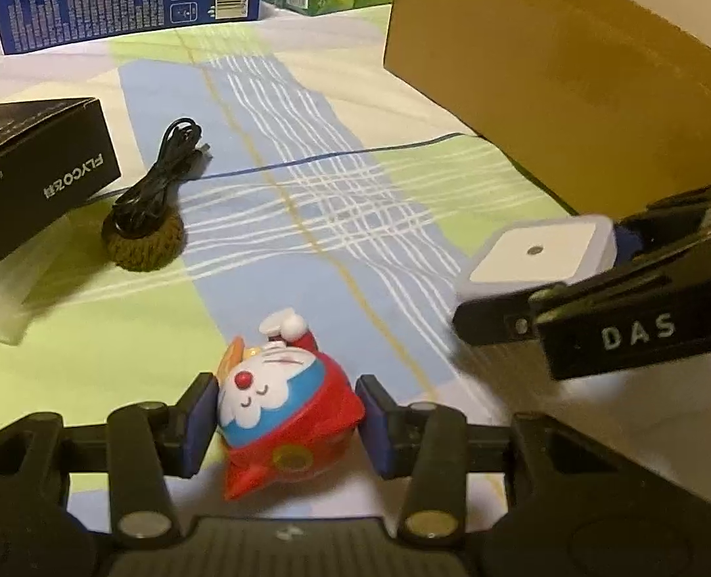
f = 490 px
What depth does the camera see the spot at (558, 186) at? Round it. 13 inches
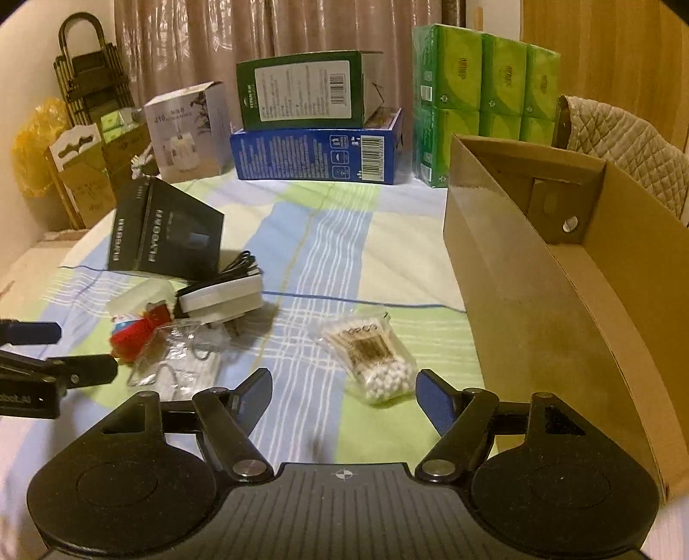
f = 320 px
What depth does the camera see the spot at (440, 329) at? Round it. 11 inches
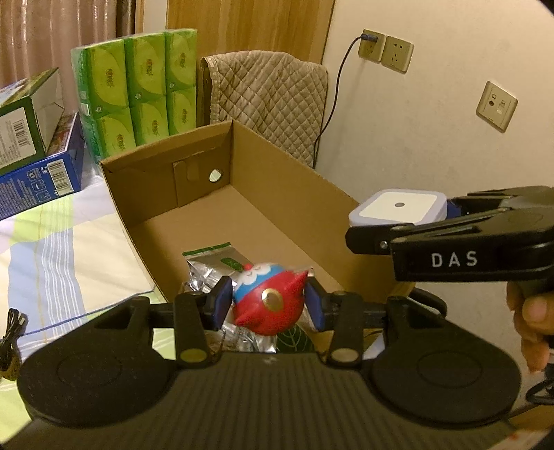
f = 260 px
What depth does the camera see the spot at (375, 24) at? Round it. 21 inches
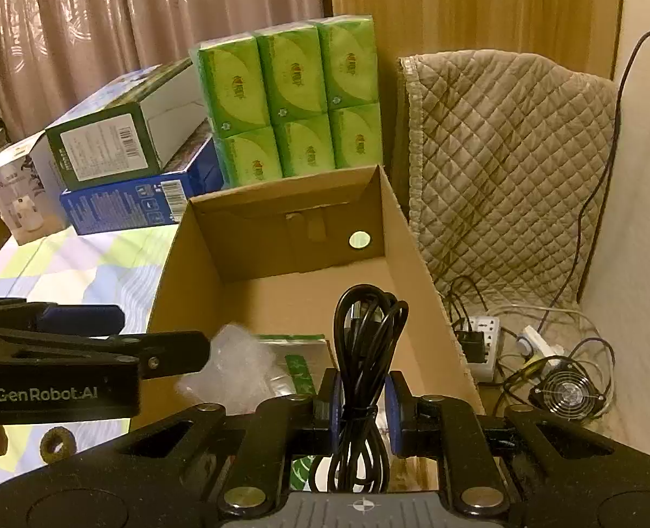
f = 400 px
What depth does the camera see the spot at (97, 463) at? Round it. 2 inches
